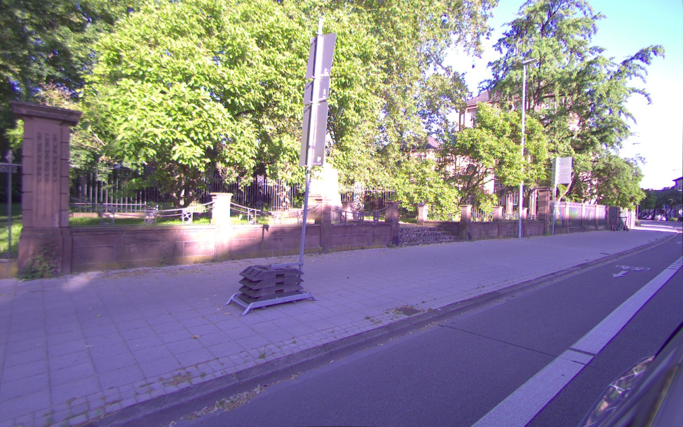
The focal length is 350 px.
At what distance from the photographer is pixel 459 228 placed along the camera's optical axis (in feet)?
50.0

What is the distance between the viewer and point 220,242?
7.84 metres

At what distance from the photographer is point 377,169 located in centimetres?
3593

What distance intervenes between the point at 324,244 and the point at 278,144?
302 centimetres

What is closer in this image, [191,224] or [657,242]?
[191,224]

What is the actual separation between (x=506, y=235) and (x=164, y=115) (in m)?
16.3

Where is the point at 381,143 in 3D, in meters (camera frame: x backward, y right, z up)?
(-38.30, 4.88, 6.83)

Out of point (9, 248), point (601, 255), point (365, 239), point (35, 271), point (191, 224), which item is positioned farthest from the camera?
point (601, 255)

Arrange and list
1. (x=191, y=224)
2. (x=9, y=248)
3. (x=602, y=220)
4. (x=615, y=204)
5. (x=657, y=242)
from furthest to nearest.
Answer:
(x=615, y=204) > (x=602, y=220) > (x=657, y=242) > (x=191, y=224) > (x=9, y=248)

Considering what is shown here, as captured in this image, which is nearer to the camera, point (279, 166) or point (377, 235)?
point (279, 166)

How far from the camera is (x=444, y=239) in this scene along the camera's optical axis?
14.1m

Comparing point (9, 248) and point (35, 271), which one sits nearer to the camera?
point (35, 271)

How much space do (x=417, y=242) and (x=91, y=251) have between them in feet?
32.0

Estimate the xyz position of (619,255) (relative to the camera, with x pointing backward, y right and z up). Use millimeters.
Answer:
(-12493, 9987, -1574)

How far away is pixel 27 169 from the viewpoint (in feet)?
18.7

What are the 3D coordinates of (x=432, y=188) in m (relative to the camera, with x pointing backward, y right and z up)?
(-18.97, 5.11, 1.09)

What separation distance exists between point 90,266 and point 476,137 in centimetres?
1707

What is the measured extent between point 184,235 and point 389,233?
651 centimetres

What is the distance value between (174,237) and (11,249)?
2639mm

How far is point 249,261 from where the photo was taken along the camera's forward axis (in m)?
7.83

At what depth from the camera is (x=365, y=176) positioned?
32153 millimetres

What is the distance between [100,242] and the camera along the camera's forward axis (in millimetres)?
6438

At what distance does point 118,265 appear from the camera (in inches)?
261
